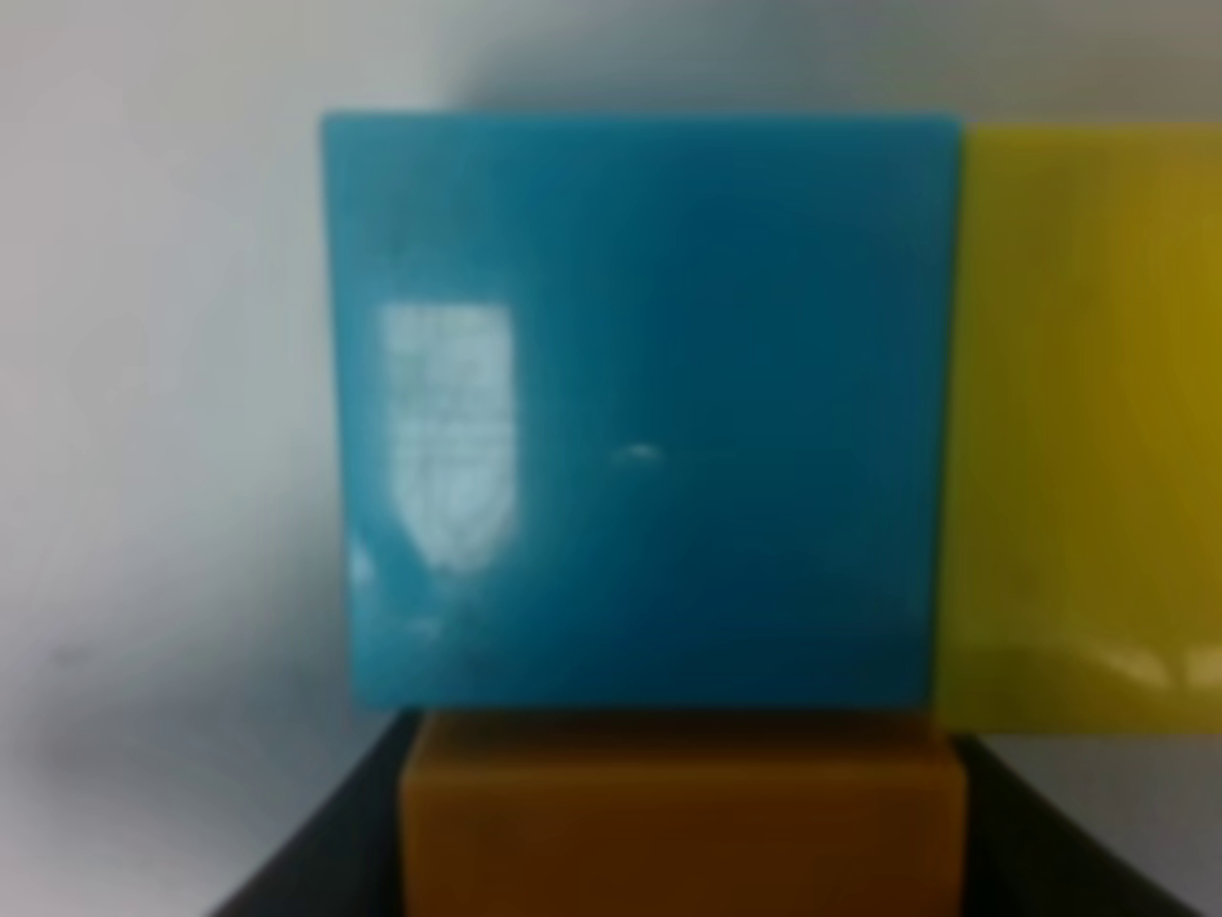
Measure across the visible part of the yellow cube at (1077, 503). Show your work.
True size ≈ 4.2 cm
Opposite edges: (1077, 128), (1077, 732)
Apparent size = 732 - 128 = 604 px
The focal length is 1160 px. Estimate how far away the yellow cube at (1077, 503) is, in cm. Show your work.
Distance from the camera = focal length * true size / apparent size = 1160 * 4.2 / 604 = 8.1 cm
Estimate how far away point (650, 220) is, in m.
0.079
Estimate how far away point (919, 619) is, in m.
0.084
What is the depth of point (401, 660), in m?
0.084
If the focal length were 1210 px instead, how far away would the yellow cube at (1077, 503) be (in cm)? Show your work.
Distance from the camera = focal length * true size / apparent size = 1210 * 4.2 / 604 = 8.4 cm
